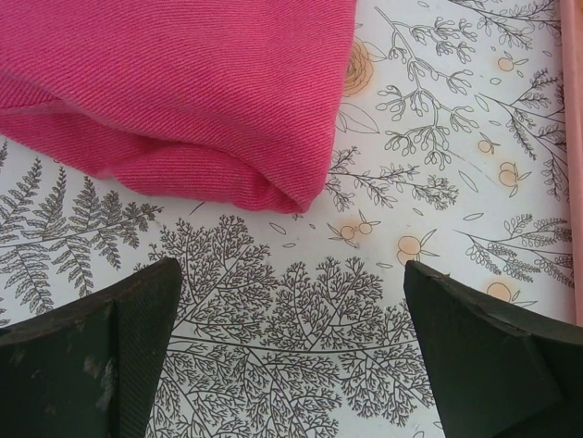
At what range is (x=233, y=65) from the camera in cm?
14.4

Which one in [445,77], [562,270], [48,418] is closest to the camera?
[48,418]

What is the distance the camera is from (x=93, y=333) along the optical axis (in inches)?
3.31

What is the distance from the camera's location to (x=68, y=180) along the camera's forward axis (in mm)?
171

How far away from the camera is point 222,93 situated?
0.141 metres

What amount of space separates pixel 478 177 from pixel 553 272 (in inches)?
2.28

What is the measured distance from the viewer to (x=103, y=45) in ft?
0.437

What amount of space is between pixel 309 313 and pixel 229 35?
124 millimetres

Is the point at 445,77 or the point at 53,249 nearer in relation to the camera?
the point at 53,249

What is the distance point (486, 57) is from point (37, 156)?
24.4 cm

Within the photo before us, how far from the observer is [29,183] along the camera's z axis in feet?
0.554

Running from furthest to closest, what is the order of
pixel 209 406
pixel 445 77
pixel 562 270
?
pixel 445 77
pixel 562 270
pixel 209 406

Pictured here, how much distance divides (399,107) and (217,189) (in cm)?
10.7

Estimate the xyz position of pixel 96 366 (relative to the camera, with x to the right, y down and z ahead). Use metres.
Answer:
(-0.047, 0.035, 0.086)

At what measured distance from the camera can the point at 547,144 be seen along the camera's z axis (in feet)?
0.637

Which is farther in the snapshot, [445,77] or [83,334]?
[445,77]

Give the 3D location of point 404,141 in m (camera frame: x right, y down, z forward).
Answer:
(0.059, -0.040, 0.189)

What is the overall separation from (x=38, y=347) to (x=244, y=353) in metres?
0.101

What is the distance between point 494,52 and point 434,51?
36mm

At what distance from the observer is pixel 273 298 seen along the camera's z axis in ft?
0.537

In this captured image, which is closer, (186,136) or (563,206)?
(186,136)

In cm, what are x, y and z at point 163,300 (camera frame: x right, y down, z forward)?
(-4.6, 2.9, 12.9)

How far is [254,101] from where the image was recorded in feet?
0.468
